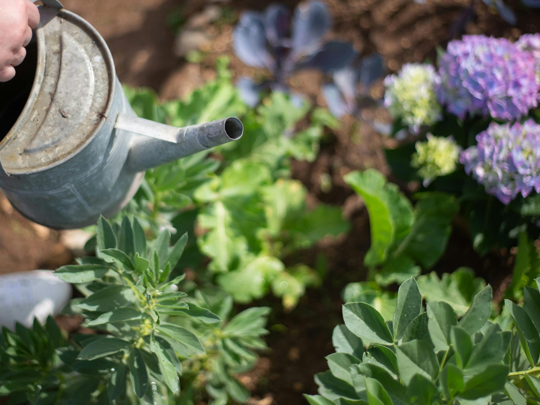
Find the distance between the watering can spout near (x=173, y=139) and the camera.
Approximately 523 millimetres.
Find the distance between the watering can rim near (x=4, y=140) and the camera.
Approximately 500 millimetres.
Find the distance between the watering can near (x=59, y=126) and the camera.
Approximately 507 millimetres.
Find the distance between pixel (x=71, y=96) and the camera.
Approximately 517 millimetres.
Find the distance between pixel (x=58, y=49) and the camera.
Approximately 533 millimetres.
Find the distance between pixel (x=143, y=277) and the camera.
Approximately 529 millimetres.
